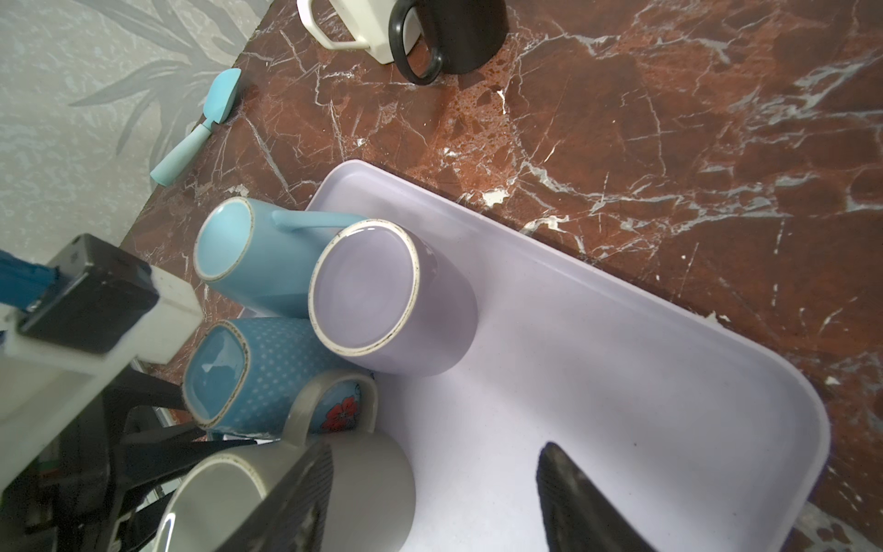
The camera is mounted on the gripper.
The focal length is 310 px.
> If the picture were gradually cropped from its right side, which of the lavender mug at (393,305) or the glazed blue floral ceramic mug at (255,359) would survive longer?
The glazed blue floral ceramic mug.
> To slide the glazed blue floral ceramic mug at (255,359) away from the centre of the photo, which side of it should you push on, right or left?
Right.
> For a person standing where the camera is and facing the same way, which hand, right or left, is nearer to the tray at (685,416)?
Right.
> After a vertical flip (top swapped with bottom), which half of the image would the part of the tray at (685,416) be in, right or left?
Right.
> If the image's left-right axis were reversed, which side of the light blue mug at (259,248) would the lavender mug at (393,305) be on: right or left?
Left.
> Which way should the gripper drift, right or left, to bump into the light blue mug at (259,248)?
Left.
